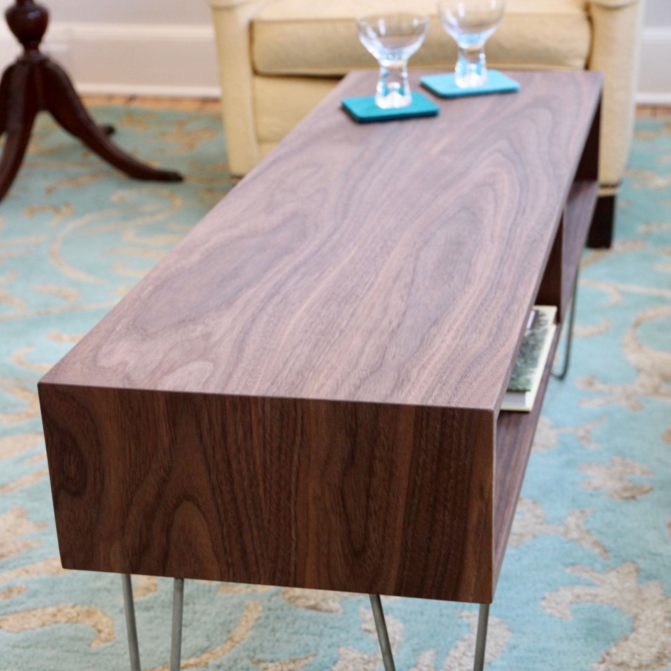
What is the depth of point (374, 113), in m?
2.392
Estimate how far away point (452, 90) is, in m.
2.491
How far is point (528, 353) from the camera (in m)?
2.134
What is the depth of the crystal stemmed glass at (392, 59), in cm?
242.0
